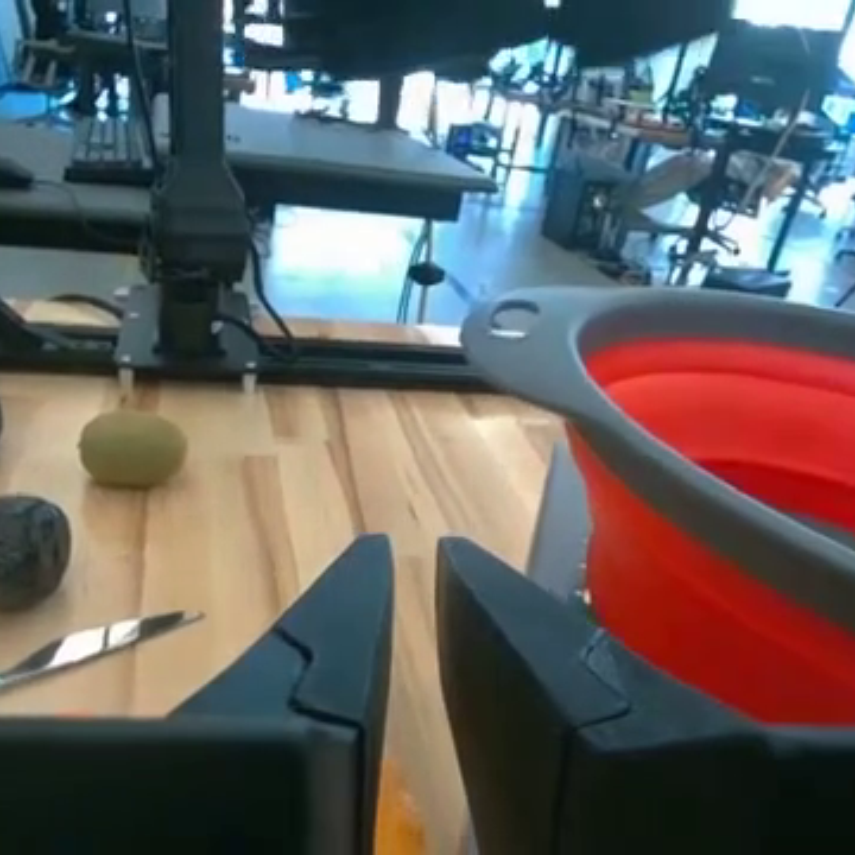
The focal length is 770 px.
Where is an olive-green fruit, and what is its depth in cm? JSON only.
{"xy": [134, 447], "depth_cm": 52.1}
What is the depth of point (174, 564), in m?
0.47
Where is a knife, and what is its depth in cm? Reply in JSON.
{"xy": [51, 656], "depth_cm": 39.1}
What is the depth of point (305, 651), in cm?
7.0
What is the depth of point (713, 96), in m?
4.44
